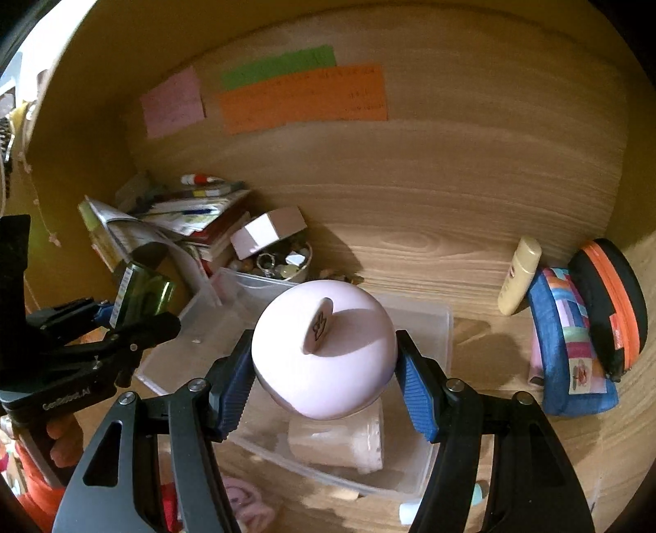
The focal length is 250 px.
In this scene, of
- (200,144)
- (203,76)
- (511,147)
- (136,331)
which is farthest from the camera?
(200,144)

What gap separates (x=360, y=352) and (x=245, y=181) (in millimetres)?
296

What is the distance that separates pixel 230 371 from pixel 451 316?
17.6cm

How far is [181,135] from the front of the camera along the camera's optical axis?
287mm

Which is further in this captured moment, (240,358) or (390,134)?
(390,134)

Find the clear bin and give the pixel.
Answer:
[444, 328]

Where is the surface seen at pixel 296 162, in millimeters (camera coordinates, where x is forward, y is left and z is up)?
(274, 33, 130)

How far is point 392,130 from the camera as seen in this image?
21.8 cm

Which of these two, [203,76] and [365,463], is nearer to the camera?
[365,463]

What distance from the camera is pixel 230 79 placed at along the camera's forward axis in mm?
219

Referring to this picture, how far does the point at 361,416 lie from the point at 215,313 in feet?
0.658

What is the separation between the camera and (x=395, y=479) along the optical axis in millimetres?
150

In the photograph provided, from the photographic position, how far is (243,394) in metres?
0.082

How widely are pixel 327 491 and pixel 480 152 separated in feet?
1.120

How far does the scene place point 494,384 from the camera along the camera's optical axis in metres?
0.194

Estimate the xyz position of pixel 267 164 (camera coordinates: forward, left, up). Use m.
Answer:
(0.287, 0.071, 0.135)

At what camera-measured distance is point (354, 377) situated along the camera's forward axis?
3.21 inches

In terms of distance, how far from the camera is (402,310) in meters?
0.208
